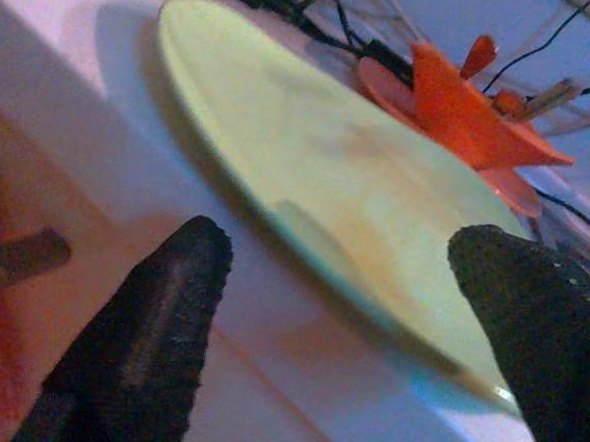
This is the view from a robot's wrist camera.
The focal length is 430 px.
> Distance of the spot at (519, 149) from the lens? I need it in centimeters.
Around 33.9 centimeters.
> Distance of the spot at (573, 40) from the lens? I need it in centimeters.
Around 48.8 centimeters.
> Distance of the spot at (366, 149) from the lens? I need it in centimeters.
Around 23.7 centimeters.
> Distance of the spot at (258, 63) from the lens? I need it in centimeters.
Around 21.6 centimeters.
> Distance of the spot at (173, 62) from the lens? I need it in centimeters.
Around 13.2 centimeters.
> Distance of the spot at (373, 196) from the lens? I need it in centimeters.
Around 19.3 centimeters.
